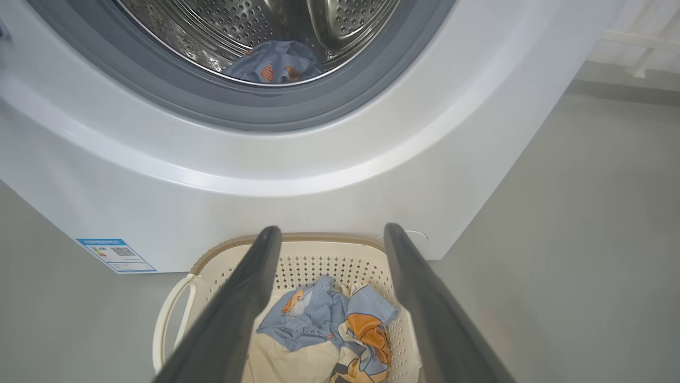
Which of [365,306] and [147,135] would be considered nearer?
[147,135]

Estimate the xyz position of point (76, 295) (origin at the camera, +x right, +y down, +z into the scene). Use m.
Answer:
(-0.429, 0.179, 0.396)

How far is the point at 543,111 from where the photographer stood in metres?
0.242

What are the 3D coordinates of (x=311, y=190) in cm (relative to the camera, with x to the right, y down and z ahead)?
(-3.4, 0.6, 29.8)

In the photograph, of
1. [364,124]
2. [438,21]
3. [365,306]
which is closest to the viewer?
[438,21]

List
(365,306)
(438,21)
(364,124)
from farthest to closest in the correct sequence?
(365,306)
(364,124)
(438,21)

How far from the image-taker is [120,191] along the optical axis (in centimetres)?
26.5

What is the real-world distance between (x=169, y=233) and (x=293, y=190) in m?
0.179

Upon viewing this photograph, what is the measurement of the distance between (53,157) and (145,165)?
76mm

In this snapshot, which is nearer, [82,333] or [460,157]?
[460,157]

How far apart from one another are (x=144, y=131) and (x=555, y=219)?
2.424 ft

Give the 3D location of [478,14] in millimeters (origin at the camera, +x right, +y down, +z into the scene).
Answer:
(104, -129, 191)

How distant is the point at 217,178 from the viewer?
28.2 cm

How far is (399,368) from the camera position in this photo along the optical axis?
31.4 cm

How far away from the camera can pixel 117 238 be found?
0.329 meters

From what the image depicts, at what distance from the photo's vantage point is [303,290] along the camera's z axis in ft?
1.334

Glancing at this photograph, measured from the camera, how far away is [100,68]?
19.3 centimetres

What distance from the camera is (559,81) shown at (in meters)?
0.219

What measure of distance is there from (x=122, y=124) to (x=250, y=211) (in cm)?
15.1

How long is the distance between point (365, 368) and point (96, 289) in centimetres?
44.2

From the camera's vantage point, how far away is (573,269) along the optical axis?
476mm

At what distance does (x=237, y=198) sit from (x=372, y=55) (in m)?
0.204
